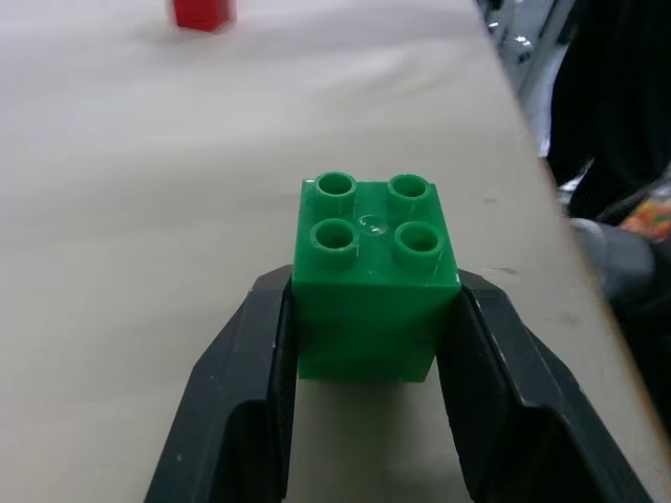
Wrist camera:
[request] Under 12 cm from the camera, the spot at pixel (384, 269)?
[reply] Yes.
[request] How far into the scene is the spot at pixel (336, 187), counting from the camera?
[reply] 9.9 cm.
[request] camera to the spot at pixel (363, 367) distance pls
[reply] 9.8 cm.
[request] In this image, which is closer: the spot at pixel (411, 244) or the spot at pixel (599, 309)?
[reply] The spot at pixel (411, 244).
[request] Report the point-to-point distance between the spot at pixel (384, 269) and the spot at pixel (333, 299).
[reply] 1.1 cm.
[request] Which of the two, the spot at pixel (333, 299) or the spot at pixel (199, 30), is further from the camera?
[reply] The spot at pixel (199, 30).
[request] What is the distance between the spot at pixel (336, 187) and the spot at pixel (599, 309), measured point to point?
[reply] 9.1 cm.
